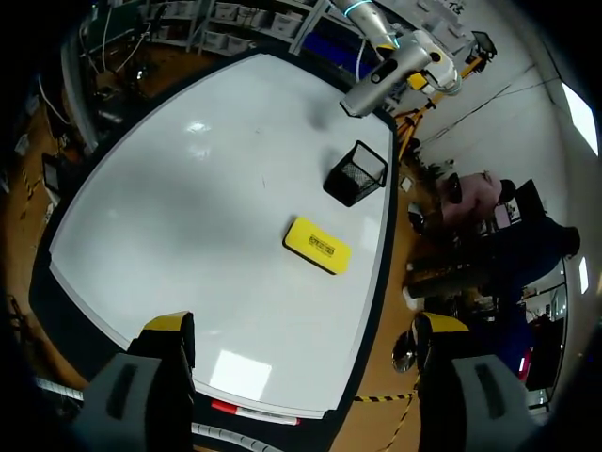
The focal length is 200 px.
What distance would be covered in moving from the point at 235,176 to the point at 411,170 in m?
2.499

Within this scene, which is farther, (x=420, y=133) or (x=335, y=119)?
(x=420, y=133)

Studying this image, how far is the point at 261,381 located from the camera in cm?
22.1

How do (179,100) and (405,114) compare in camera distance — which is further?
(405,114)

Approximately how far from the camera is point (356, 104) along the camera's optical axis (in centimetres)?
28.7

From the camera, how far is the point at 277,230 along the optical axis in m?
0.314

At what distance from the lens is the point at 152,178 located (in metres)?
0.246

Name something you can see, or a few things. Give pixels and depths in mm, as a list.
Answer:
- eraser (318,247): 306 mm

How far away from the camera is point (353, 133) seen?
19.95 inches

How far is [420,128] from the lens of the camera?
196.2cm

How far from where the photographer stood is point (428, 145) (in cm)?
212.0

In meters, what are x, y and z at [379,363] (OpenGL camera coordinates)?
(0.545, -0.987, -1.157)

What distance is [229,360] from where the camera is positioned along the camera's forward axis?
0.216 m

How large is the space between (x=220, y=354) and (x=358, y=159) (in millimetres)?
402

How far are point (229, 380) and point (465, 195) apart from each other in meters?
1.787

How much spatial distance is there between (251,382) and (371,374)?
4.357ft

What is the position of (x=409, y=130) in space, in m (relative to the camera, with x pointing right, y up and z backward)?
(1.032, 0.998, -1.598)

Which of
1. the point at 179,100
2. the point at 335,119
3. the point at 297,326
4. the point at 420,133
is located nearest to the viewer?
the point at 297,326
